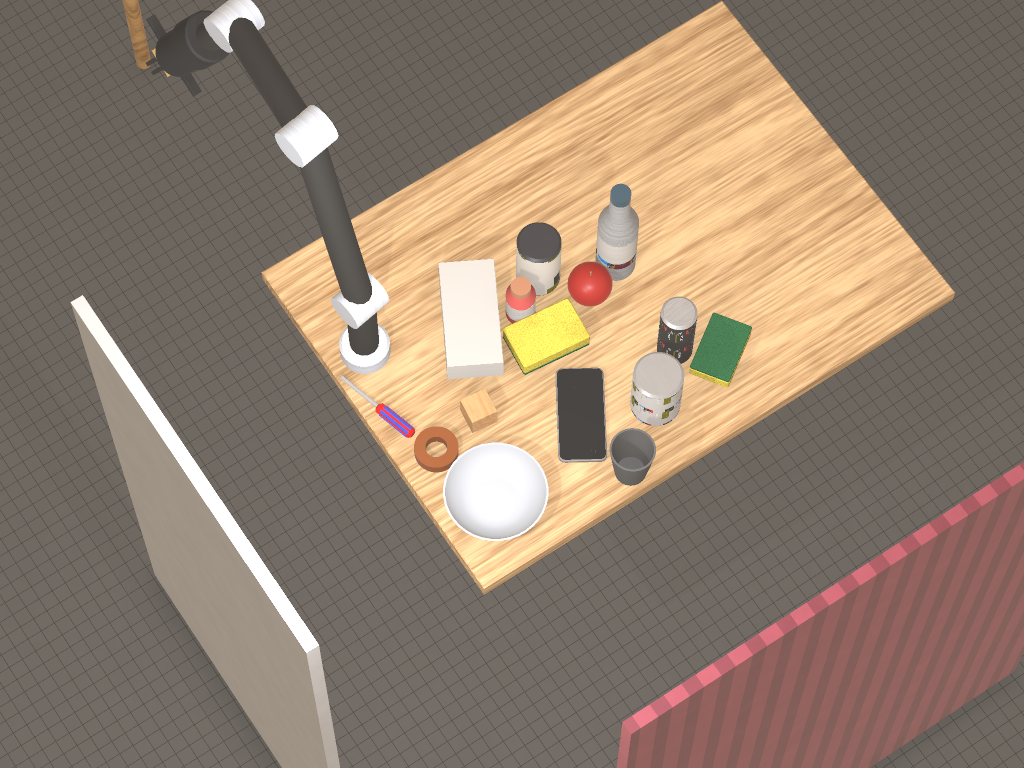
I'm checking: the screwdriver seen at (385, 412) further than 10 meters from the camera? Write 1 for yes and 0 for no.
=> 0
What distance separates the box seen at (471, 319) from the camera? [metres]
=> 4.48 meters
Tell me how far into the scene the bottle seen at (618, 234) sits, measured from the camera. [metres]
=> 4.42 meters
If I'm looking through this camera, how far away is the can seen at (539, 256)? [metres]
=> 4.44 meters
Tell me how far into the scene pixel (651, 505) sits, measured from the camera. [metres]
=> 5.40 meters
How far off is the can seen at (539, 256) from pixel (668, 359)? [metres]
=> 0.24 meters
